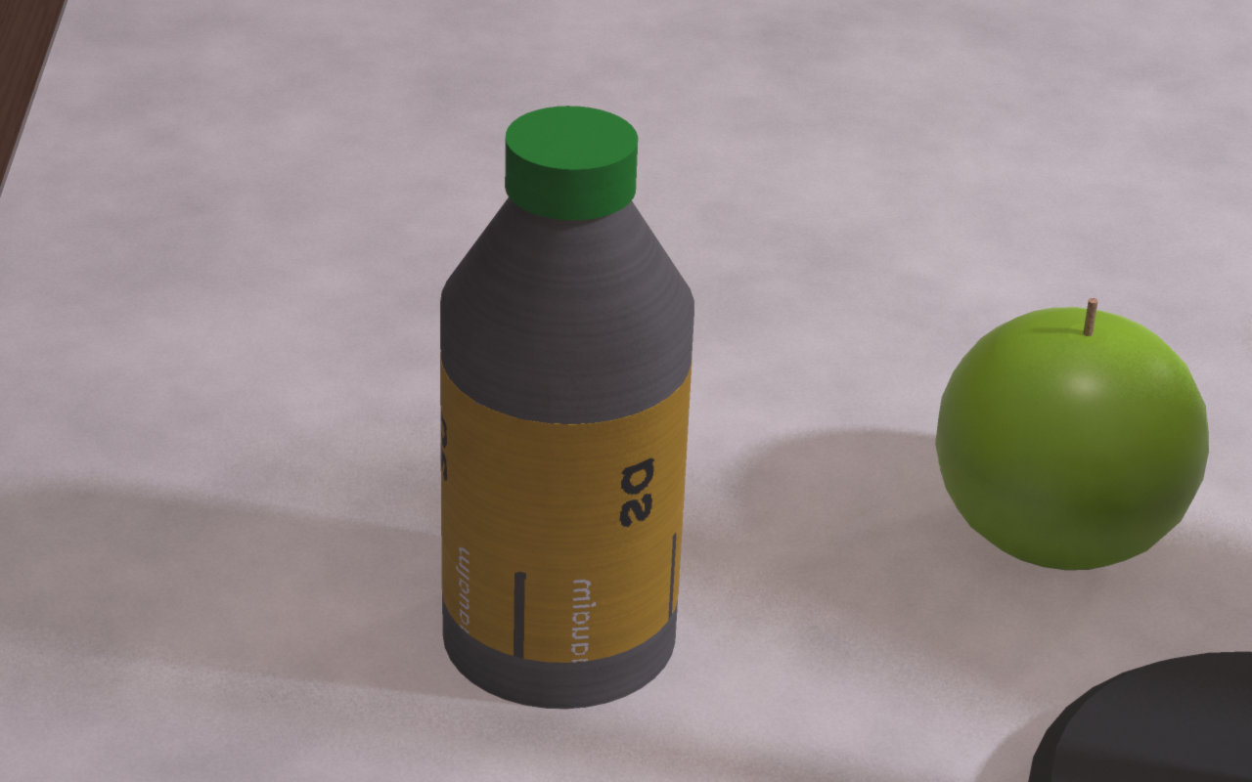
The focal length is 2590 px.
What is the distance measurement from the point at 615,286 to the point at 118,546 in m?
0.180

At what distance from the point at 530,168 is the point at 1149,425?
7.20 inches

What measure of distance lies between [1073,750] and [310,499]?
223mm

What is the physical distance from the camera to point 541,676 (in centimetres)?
63.4

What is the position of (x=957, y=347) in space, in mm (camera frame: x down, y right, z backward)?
(-13, 100, -783)

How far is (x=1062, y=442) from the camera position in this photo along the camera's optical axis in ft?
2.141

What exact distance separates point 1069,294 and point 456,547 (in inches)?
10.39

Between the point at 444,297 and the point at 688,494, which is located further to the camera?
the point at 688,494

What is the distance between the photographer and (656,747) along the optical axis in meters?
0.630

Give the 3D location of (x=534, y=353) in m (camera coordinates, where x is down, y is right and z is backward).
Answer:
(-0.009, -0.021, -0.584)

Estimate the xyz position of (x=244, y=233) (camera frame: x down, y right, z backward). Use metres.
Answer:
(-0.050, -0.122, -0.824)

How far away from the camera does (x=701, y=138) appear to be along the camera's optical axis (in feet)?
2.909

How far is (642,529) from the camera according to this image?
0.617 meters

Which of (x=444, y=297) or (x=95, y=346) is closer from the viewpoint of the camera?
(x=444, y=297)

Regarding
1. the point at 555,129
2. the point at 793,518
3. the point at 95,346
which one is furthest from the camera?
the point at 95,346

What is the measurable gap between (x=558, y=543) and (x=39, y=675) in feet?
0.454

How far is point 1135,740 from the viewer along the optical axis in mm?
610

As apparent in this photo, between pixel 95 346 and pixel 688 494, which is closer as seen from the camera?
pixel 688 494

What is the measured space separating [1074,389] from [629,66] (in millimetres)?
318

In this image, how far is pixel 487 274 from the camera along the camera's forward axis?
23.26 inches

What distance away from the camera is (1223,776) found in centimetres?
60.1

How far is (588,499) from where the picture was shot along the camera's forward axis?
23.79 inches

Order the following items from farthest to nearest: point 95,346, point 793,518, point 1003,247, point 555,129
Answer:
point 1003,247 > point 95,346 > point 793,518 > point 555,129
